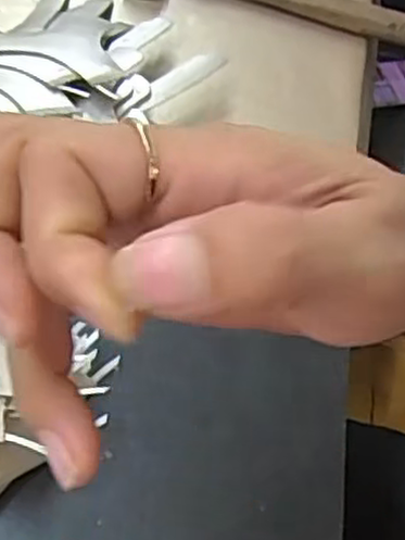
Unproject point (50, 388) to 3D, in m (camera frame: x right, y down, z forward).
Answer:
(-0.033, 0.026, 0.167)

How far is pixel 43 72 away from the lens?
1.475 feet

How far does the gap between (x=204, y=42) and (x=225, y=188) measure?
416 mm

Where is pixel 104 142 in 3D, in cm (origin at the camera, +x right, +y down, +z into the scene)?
(-1.9, -2.5, 14.9)

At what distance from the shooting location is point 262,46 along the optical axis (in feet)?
1.803

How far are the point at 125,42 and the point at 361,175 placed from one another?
0.365 meters

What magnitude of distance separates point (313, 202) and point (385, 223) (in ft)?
0.051

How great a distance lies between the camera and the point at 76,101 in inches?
17.37

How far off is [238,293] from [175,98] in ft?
1.192

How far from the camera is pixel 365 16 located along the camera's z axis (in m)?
0.556

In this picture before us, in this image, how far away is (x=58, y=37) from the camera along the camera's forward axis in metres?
0.470

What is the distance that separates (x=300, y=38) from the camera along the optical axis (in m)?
0.562

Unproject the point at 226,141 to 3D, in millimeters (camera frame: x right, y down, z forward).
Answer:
(5, -26, 157)

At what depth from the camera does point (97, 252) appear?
145 millimetres

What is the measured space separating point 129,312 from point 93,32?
0.387 meters

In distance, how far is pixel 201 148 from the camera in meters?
0.156

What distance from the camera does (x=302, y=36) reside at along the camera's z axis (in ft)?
1.847
